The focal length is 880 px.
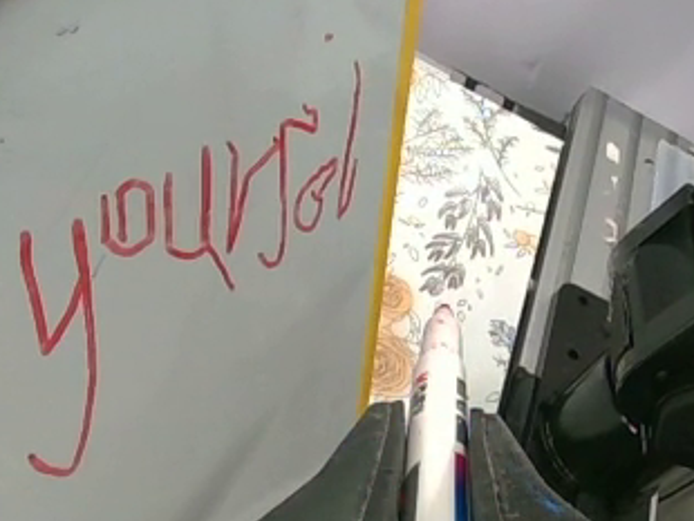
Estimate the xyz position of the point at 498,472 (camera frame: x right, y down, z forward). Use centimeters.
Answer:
(1.9, 2.6, 10.6)

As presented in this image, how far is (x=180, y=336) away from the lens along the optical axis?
21.3 centimetres

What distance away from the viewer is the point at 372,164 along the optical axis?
0.26m

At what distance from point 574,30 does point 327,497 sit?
544 millimetres

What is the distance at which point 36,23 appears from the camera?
152 mm

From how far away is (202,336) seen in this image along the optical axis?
8.67 inches

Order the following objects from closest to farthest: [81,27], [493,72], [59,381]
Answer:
[81,27], [59,381], [493,72]

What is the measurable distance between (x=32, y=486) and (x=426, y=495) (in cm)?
10.9

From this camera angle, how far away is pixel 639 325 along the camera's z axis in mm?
321

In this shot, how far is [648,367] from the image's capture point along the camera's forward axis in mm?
312

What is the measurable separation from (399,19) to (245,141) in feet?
0.20

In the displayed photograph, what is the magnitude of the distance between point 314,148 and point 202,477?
0.09 meters

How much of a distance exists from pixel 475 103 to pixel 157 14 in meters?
0.41

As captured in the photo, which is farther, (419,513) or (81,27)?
(81,27)

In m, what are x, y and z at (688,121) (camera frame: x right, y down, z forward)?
(0.244, -0.099, 0.611)

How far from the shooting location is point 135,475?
215 mm

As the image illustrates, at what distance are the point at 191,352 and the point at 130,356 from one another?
0.066 feet

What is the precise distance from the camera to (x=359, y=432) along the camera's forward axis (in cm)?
12.6

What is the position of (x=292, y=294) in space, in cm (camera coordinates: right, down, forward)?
(-1.5, 1.0, 24.8)

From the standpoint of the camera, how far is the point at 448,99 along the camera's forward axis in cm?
55.6

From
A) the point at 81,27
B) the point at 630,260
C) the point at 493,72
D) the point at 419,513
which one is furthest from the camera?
the point at 493,72

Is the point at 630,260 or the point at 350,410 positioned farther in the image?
the point at 630,260

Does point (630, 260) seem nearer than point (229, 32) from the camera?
No
